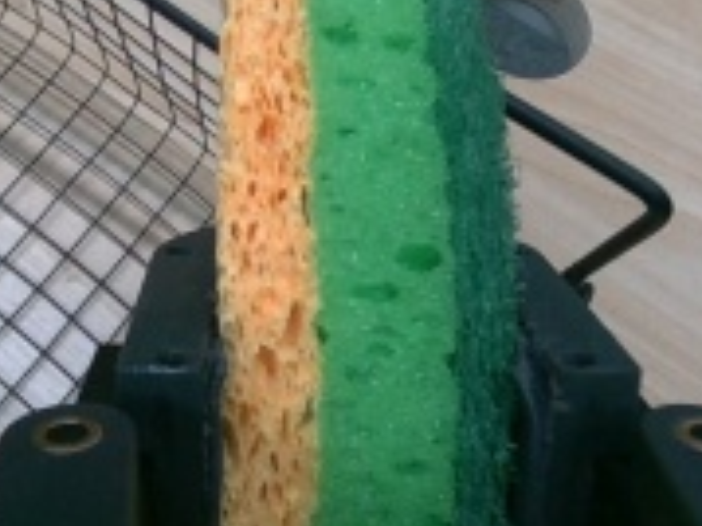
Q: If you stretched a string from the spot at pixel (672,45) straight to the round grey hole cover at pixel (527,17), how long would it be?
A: ~0.052 meters
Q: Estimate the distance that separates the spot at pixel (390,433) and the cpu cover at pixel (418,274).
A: I don't see any cpu cover in this image.
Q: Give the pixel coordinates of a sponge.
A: (366,319)
